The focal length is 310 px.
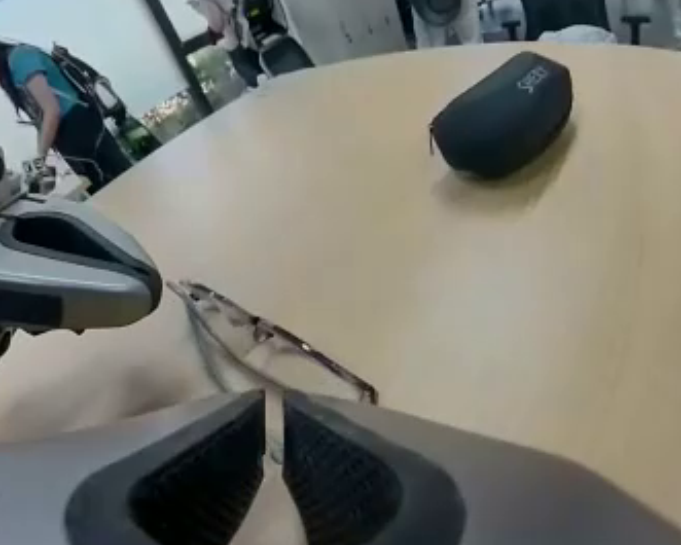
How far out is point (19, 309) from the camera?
0.094 m

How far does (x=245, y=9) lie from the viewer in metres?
1.337

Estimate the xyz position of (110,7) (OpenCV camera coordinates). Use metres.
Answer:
(-1.504, -1.837, 1.314)

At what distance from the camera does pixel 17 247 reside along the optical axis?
0.322 ft

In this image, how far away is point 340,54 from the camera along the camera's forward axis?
2098 mm

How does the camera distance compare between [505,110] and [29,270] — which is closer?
[29,270]

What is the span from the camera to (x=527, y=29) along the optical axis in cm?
129.6

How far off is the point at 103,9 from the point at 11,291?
259.3 cm

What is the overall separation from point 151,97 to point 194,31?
2.058ft

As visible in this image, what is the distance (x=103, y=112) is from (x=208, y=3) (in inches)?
35.52

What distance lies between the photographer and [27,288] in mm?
92

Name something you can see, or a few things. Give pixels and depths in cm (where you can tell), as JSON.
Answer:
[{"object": "lenses", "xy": [270, 342]}, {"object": "case", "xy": [505, 118], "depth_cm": 20.1}]

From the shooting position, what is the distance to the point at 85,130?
1.017 metres

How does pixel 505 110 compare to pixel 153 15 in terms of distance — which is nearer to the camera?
pixel 505 110

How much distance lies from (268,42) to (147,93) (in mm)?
1084

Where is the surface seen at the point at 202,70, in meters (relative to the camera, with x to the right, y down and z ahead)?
(-1.029, -1.588, 1.978)

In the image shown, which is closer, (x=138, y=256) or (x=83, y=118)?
(x=138, y=256)

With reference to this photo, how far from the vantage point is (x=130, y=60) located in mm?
1591
